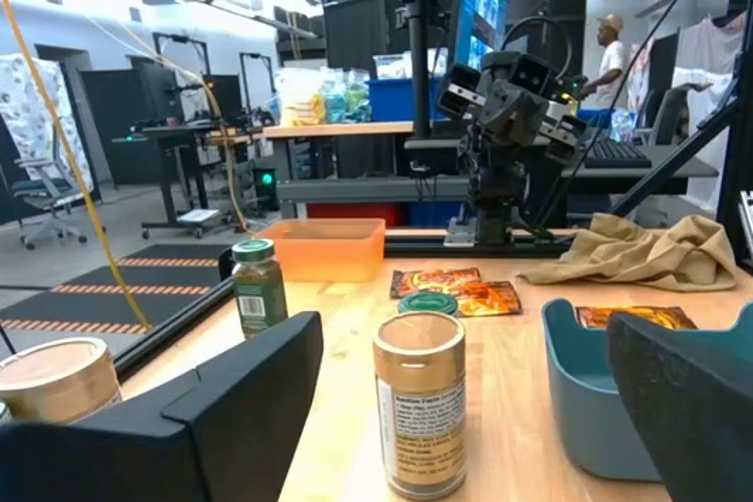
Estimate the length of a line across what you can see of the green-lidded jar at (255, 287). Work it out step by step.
Real size: about 5.2 cm
Opposite edges: (234, 291), (283, 284)
Size in pixels = sqrt((283 - 234)^2 + (291 - 284)^2) = 49 px
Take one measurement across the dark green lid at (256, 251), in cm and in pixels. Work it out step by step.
Real size: about 4.2 cm
Opposite edges: (232, 251), (273, 251)
Size in pixels = 273 - 232 = 41 px
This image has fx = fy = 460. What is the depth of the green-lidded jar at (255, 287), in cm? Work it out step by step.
Depth = focal length * real size / size in pixels = 460 * 5.2 / 49 = 48.8 cm
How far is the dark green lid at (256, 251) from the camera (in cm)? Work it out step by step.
Depth = focal length * real size / size in pixels = 460 * 4.2 / 41 = 47.1 cm
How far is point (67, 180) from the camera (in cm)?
453.0
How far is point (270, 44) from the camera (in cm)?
562.6
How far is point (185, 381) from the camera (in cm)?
7.0
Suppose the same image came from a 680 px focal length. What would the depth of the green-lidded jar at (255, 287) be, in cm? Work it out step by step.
Depth = focal length * real size / size in pixels = 680 * 5.2 / 49 = 72.2 cm
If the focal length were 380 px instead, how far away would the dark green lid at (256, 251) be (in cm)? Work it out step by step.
Depth = focal length * real size / size in pixels = 380 * 4.2 / 41 = 38.9 cm
